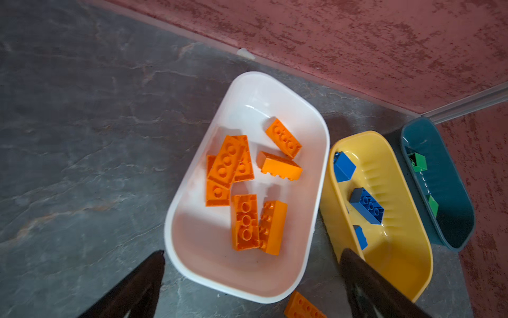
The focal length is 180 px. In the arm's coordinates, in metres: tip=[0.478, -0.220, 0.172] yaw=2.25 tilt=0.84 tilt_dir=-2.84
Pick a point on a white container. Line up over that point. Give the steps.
White container: at (313, 209)
Going straight down, the gripper lands at: (204, 235)
Error right in the picture ≈ 0.126 m
Error up in the picture ≈ 0.028 m
Picture right, in the arm's axes = (cos(yaw), sin(yaw)) = (cos(2.25), sin(2.25)) = (-0.628, 0.778)
Picture up, in the arm's axes = (-sin(yaw), cos(yaw)) = (-0.778, -0.628)
Move = error right × picture right + error up × picture up = 0.126 × (-0.628, 0.778) + 0.028 × (-0.778, -0.628) = (-0.101, 0.080) m
Target = tip + move = (0.478, -0.220) + (-0.101, 0.080) = (0.377, -0.140) m
Length of the move = √((-0.101)² + 0.080²) = 0.129 m
Lined up already (within 0.02 m)? 0.129 ≥ 0.02, so no
